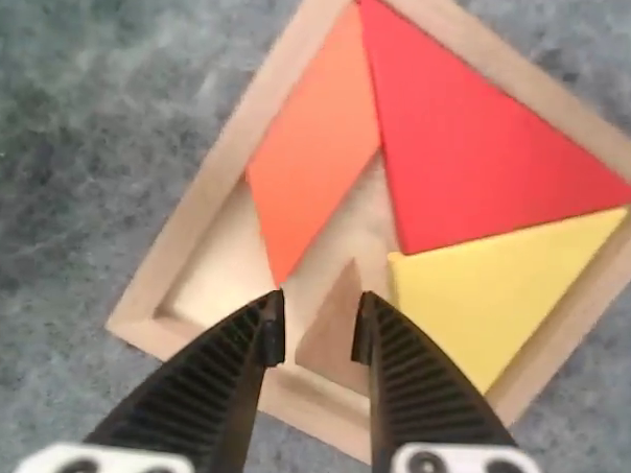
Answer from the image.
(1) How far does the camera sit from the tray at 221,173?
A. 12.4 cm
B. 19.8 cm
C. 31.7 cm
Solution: A
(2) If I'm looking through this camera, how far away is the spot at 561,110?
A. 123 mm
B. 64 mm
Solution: A
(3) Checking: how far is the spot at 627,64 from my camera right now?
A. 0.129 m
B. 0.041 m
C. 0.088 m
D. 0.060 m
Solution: A
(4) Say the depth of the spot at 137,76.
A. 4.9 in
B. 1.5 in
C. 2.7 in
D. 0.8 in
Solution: A
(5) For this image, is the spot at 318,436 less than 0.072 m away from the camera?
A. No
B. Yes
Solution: A
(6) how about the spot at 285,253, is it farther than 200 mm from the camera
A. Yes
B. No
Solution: B
